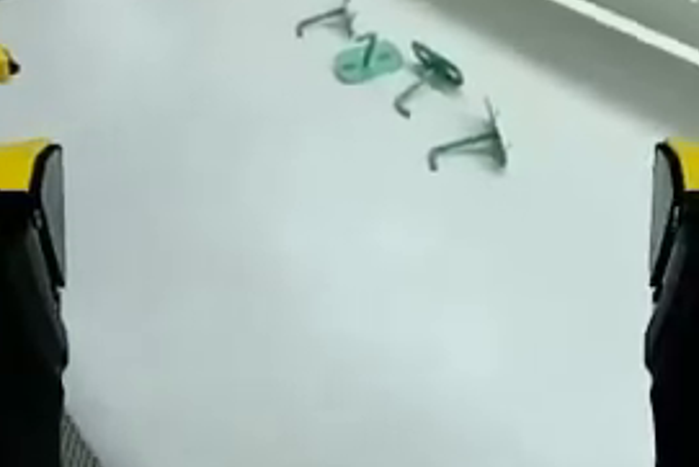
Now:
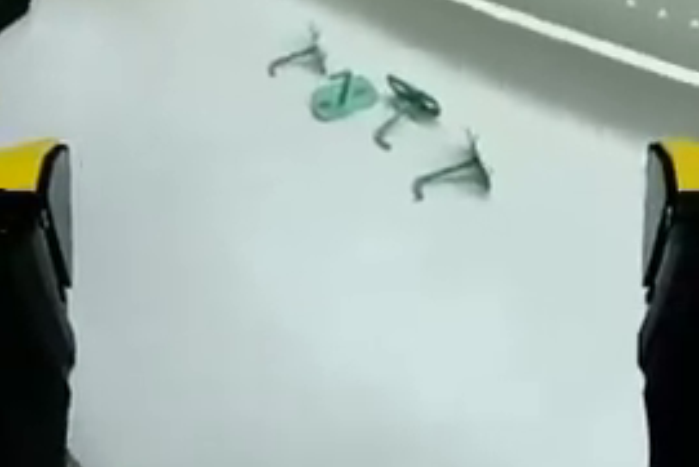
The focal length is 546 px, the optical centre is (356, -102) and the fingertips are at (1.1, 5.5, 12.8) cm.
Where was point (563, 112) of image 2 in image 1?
[585, 89]
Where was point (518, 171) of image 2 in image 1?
[535, 147]
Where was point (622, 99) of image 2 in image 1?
[647, 81]
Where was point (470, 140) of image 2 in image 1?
[490, 113]
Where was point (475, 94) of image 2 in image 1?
[499, 65]
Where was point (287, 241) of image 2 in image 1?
[301, 203]
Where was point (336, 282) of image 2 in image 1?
[345, 248]
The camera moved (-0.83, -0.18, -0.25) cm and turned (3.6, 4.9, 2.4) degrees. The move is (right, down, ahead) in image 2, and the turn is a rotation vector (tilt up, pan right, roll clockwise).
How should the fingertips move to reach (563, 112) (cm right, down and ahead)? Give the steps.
Same point in image 1: (585, 89)
Lens distortion: too large to triangulate
Depth by eye ≈ 31.9 cm
Right of the camera ≈ 13.5 cm
Down from the camera ≈ 14.0 cm
From the fingertips = (right, down, depth) − fingertips = (13.5, 14.0, 31.9) − (1.1, 5.5, 12.8) = (12.4, 8.5, 19.1) cm
Between the fingers? no
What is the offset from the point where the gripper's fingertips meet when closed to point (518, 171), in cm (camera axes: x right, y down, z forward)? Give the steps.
Same point in image 1: (535, 147)
Lens distortion: too large to triangulate
Depth by eye ≈ 28.0 cm
Right of the camera ≈ 9.4 cm
Down from the camera ≈ 16.0 cm
From the fingertips = (right, down, depth) − fingertips = (9.4, 16.0, 28.0) − (1.1, 5.5, 12.8) = (8.3, 10.5, 15.2) cm
Between the fingers? no
